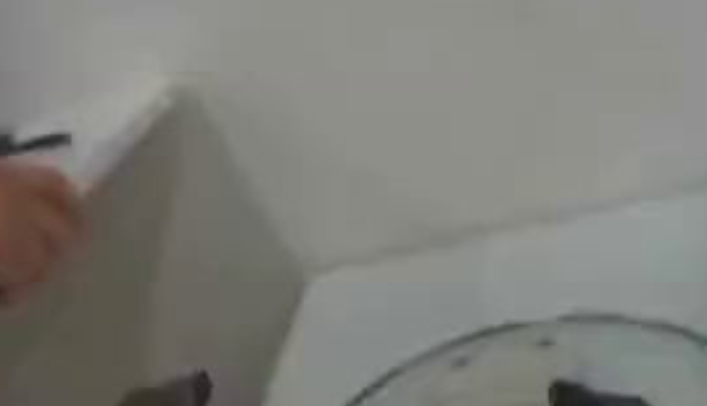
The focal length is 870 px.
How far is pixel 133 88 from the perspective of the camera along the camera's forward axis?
0.736 meters

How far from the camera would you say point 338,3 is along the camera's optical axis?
701mm

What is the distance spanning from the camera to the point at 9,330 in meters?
0.882

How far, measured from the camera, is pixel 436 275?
71.8cm

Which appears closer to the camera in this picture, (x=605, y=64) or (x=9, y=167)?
(x=9, y=167)

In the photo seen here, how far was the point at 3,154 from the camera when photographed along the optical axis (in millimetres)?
649

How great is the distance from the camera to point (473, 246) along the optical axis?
29.14 inches

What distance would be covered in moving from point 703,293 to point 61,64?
55.2 cm

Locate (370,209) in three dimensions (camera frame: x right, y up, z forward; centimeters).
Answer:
(1.5, -0.5, 76.8)

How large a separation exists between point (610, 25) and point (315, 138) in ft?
0.846

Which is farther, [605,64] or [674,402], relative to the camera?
[605,64]

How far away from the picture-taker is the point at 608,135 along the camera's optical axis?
27.81 inches

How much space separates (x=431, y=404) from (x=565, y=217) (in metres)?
0.250

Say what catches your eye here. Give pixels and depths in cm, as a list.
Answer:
- lid [703,373]: 50.2 cm

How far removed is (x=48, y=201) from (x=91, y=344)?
1.405 feet

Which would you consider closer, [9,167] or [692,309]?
[9,167]

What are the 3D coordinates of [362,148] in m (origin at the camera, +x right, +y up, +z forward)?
(0.008, 0.047, 0.747)

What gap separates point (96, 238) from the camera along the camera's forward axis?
2.700 feet
